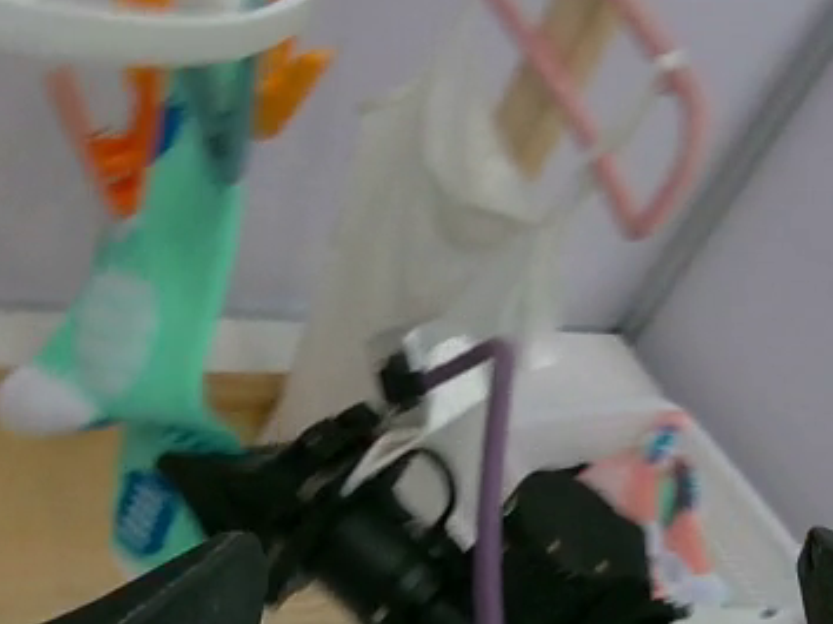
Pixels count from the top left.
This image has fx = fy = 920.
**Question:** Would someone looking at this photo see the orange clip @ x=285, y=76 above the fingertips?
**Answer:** yes

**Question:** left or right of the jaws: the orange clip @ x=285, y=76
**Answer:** left

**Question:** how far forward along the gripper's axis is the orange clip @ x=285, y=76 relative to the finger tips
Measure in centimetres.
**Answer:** 27.5 centimetres

